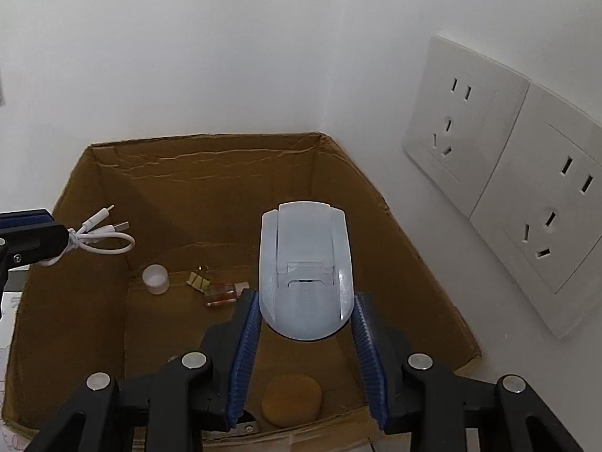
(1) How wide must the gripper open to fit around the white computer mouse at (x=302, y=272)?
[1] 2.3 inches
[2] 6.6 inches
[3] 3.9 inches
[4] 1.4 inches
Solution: [4]
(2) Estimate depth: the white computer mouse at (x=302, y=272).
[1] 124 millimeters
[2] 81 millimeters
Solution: [1]
